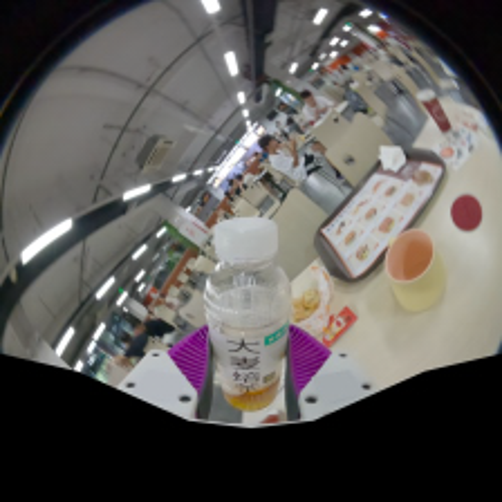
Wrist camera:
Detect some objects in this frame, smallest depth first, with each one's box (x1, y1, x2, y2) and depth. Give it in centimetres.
- red sauce packet: [323, 307, 356, 347]; 33.0 cm
- food in paper wrapper: [294, 264, 334, 338]; 38.3 cm
- crumpled white napkin: [379, 146, 406, 173]; 41.7 cm
- brown serving tray: [314, 148, 446, 282]; 46.5 cm

